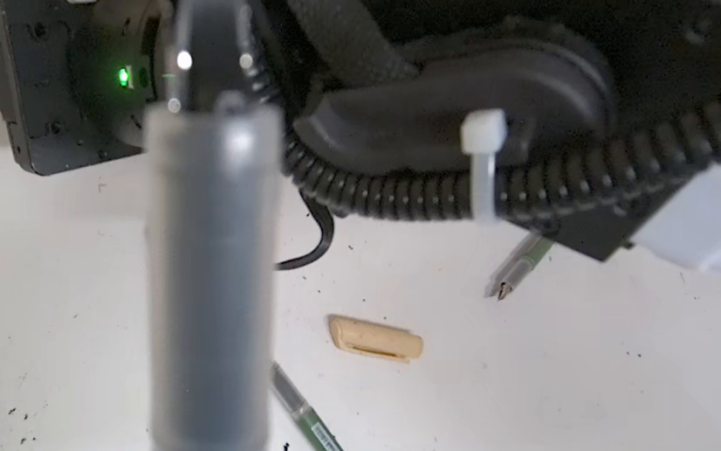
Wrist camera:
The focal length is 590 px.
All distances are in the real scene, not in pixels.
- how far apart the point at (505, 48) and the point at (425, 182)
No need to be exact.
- 1 inch
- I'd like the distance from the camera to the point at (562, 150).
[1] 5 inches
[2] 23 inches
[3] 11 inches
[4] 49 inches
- 1
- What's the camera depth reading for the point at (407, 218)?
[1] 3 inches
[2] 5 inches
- 2
